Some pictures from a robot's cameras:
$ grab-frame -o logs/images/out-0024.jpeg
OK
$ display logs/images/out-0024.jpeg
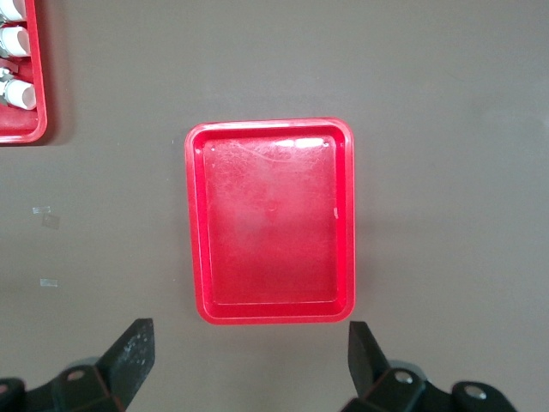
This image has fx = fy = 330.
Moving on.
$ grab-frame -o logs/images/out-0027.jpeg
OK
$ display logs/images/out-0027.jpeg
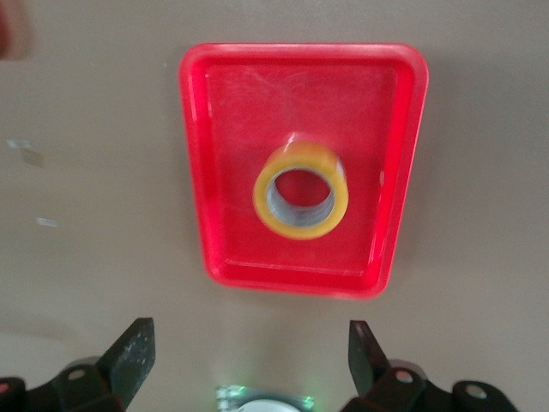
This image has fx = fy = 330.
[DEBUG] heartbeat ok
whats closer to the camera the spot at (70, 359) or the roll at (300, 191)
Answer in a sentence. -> It looks like the roll at (300, 191) is nearer.
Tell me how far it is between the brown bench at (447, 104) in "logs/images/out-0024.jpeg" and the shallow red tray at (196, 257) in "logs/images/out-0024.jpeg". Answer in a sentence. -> It comes to 48.2 cm.
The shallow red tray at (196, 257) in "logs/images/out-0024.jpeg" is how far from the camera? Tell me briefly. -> About 55.2 cm.
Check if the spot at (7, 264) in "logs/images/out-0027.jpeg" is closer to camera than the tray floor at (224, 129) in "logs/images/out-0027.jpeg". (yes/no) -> No
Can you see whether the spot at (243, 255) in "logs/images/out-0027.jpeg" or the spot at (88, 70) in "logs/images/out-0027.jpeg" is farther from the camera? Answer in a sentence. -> The spot at (243, 255) in "logs/images/out-0027.jpeg" lies farther out.
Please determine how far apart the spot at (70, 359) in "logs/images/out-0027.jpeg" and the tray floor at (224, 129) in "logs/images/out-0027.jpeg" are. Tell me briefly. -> Roughly 64.6 cm.
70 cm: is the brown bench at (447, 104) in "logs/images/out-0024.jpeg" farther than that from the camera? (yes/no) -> No
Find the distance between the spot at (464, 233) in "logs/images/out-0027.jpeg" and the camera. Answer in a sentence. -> That's 44.3 cm.
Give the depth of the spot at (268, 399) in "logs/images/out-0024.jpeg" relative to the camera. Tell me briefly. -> Close to 60.9 cm.
